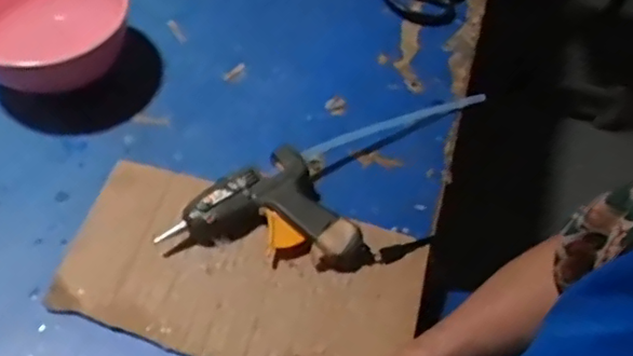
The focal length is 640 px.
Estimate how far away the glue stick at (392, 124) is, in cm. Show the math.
Endpoints: (302, 157), (483, 95)
Physical size ≈ 18.0 cm
Apparent size = sqrt((483 - 302)^2 + (157 - 95)^2) = 191 px
Distance = focal length * physical size / apparent size = 640 * 18.0 / 191 = 60.3 cm
